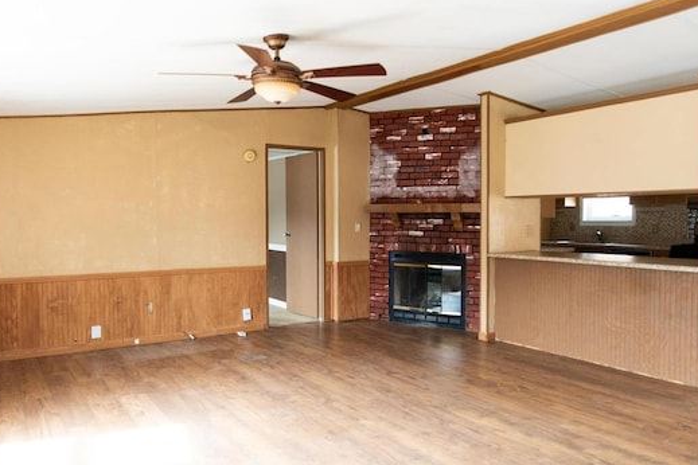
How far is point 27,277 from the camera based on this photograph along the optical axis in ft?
16.5

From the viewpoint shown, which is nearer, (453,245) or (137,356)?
(137,356)

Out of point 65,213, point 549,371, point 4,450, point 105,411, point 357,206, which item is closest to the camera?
point 4,450

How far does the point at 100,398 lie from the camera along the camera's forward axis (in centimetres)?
385

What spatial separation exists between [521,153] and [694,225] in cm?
289

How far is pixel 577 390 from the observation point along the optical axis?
3874 millimetres

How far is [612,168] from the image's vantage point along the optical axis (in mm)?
4471

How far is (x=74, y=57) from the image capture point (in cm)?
345

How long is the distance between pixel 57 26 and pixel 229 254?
3305 mm

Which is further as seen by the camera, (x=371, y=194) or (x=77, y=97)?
(x=371, y=194)

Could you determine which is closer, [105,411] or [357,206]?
[105,411]

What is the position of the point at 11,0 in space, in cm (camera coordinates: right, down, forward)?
(-147, -101, 256)

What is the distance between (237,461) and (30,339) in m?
3.11

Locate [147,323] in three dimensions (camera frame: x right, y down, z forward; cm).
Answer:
(-193, 87, 554)

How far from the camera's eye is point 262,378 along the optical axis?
14.0 ft

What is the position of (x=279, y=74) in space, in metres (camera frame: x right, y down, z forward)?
(-0.41, -0.92, 3.36)

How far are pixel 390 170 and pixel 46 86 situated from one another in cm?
358

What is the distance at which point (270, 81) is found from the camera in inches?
133

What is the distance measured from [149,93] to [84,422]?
2589 millimetres

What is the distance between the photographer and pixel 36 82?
3.96 meters

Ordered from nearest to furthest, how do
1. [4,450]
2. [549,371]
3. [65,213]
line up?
1. [4,450]
2. [549,371]
3. [65,213]

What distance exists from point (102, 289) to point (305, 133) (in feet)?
8.67

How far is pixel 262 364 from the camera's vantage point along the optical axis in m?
4.66
